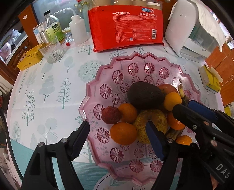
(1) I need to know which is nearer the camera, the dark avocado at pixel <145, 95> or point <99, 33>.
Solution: The dark avocado at pixel <145, 95>, by the look of it.
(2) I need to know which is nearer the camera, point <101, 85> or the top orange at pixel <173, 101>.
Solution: The top orange at pixel <173, 101>, by the look of it.
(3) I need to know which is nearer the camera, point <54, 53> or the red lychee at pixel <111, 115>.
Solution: The red lychee at pixel <111, 115>, by the look of it.
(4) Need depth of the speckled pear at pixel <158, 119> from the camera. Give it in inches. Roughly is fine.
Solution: Estimated at 5 inches.
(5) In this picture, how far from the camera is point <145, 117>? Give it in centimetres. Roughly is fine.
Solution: It's 15 centimetres away.
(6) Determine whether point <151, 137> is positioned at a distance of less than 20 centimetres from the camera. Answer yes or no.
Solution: Yes
